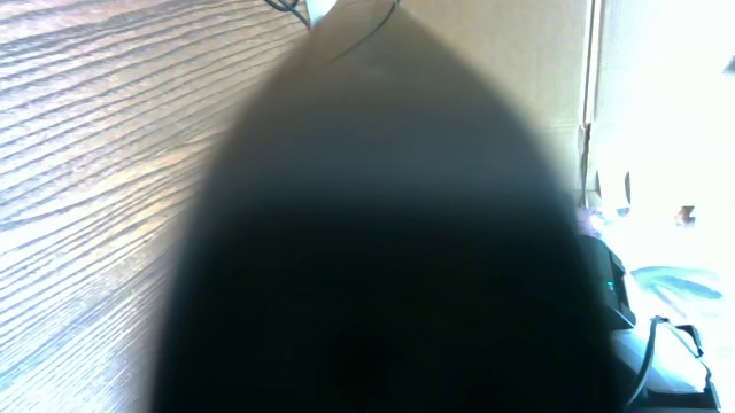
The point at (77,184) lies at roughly 24.2 cm from the camera.
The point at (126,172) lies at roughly 27.4 cm from the camera.
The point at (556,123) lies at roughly 87.5 cm from the camera.
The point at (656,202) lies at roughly 89.5 cm from the camera.
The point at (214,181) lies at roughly 35.5 cm from the camera.
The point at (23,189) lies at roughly 21.5 cm from the camera.
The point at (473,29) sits 83.5 cm from the camera.
